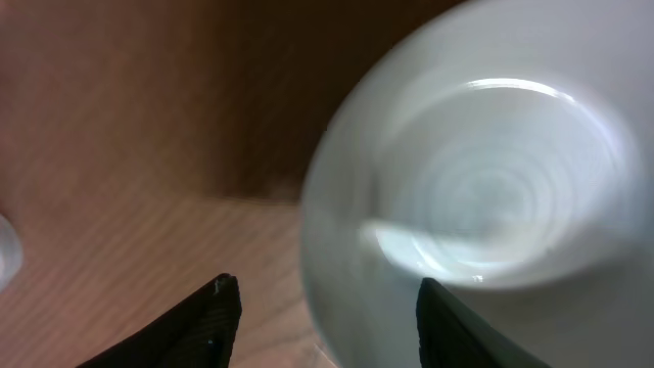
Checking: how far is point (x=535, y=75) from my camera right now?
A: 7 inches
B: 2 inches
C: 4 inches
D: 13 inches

C

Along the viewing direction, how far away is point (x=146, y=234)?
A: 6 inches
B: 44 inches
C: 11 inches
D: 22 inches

A

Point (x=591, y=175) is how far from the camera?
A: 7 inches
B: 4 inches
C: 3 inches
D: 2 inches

B

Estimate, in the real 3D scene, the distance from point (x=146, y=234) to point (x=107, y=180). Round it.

1 inch

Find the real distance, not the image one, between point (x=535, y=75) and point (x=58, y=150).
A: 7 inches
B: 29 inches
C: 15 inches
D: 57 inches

A

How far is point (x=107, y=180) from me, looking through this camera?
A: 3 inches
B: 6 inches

B

